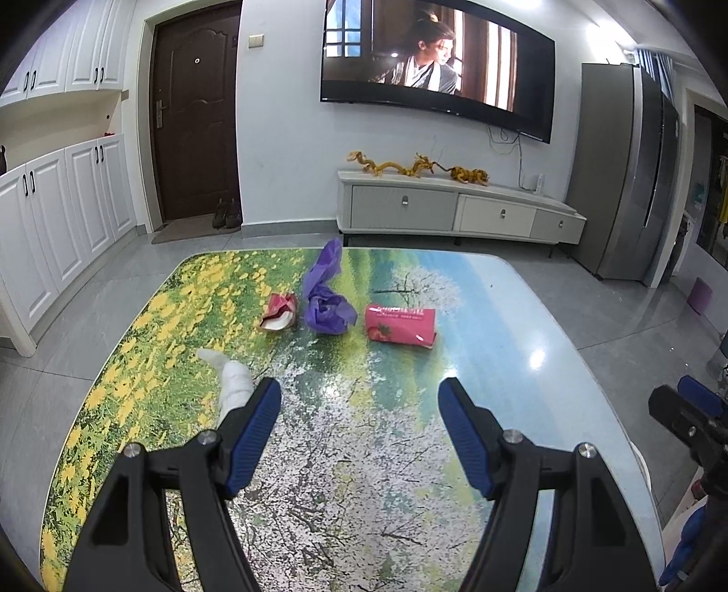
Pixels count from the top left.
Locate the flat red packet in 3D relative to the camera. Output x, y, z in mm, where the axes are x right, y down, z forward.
(39, 17, 267)
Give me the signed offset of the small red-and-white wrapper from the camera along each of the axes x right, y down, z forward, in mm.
(-84, 6, 281)
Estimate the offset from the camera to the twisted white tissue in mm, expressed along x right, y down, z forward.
(-106, 57, 205)
